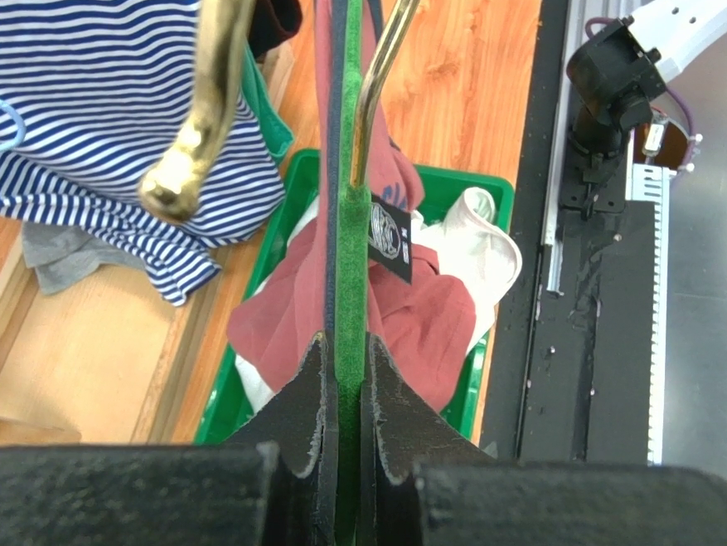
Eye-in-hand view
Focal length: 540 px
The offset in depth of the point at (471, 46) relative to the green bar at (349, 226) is 62.0 centimetres.
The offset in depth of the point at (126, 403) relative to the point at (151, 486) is 54.1 centimetres.
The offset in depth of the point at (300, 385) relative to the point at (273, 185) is -44.8 centimetres.
